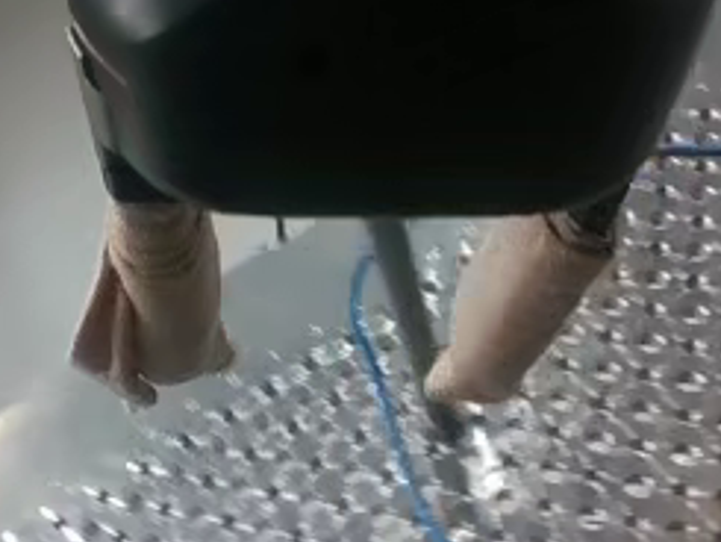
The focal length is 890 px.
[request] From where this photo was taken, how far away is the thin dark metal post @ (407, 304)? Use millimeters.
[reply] About 272 mm from the camera.
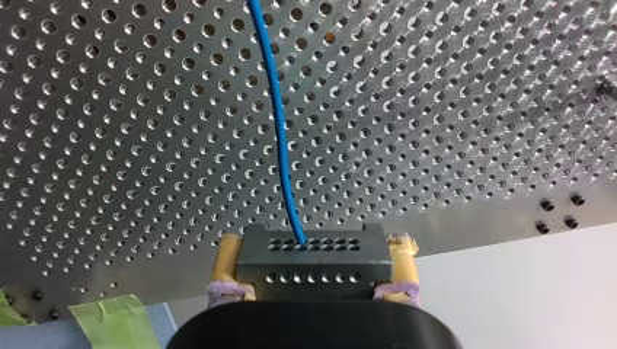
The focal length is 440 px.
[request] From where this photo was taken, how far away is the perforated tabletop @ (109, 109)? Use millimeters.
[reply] About 323 mm from the camera.
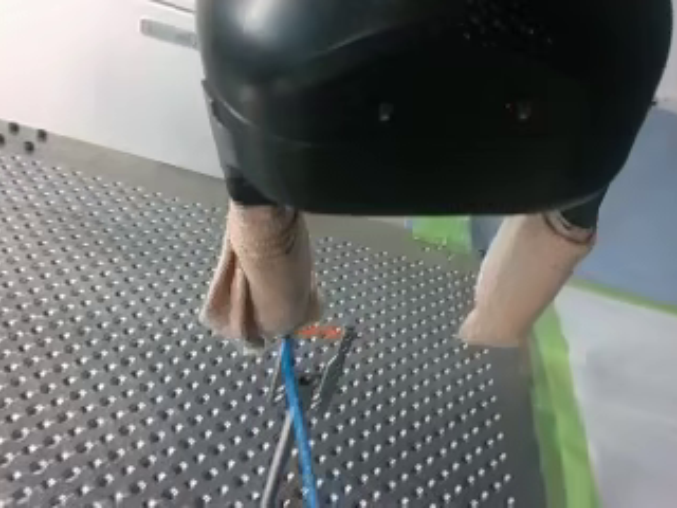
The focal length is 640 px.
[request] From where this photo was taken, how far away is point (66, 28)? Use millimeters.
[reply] About 1043 mm from the camera.
